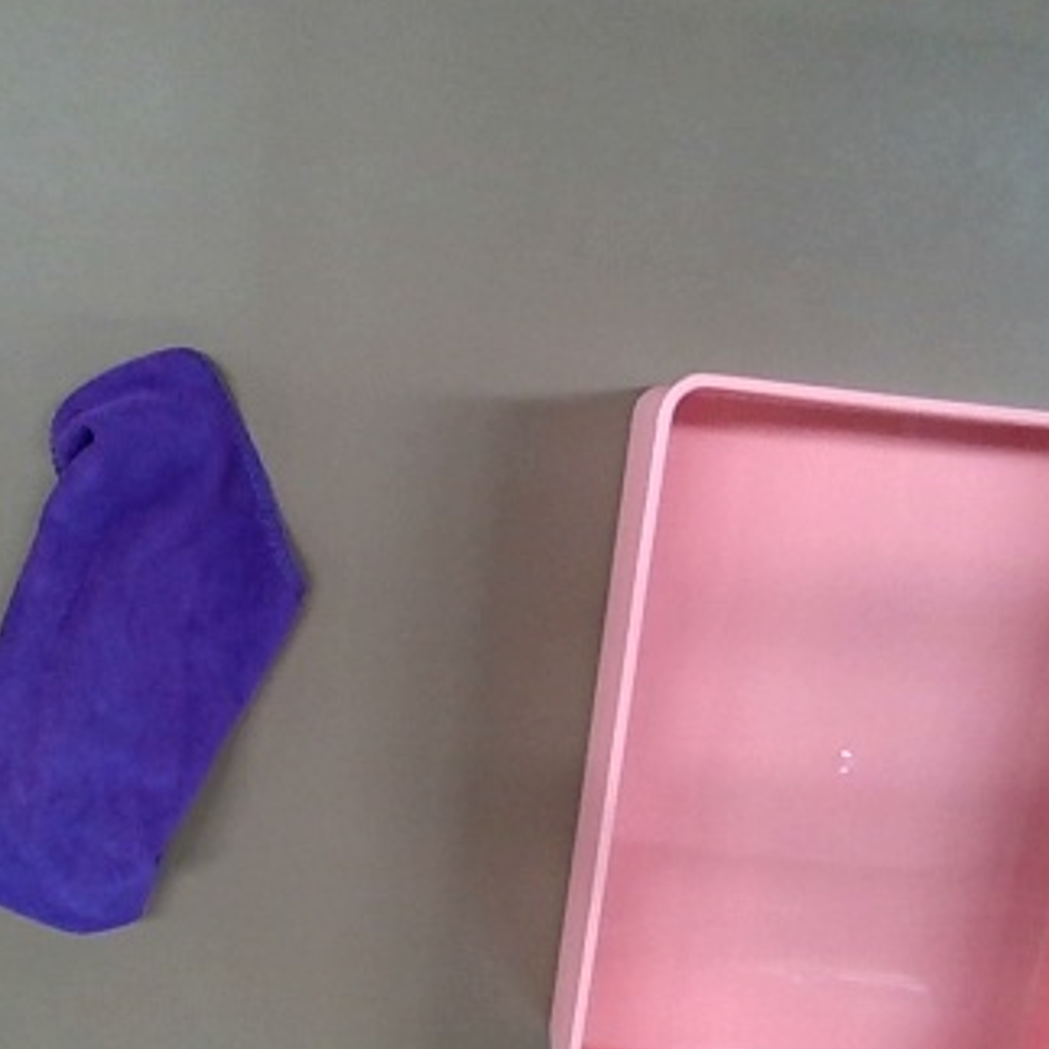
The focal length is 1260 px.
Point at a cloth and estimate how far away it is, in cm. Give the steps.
Location: (128, 644)
Endpoints: (58, 926), (220, 371)
Size in the image = √((220 − 58)² + (926 − 371)²) = 578 px
Physical size ≈ 24.7 cm
Depth = focal length × physical size ÷ size in the image = 1260 × 24.7 ÷ 578 = 53.8 cm
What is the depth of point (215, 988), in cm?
57.4
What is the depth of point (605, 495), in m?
0.52
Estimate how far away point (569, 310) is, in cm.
49.8
